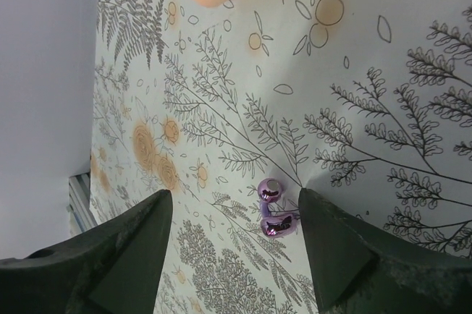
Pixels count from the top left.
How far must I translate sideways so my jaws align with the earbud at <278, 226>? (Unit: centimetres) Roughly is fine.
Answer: 2 cm to the right
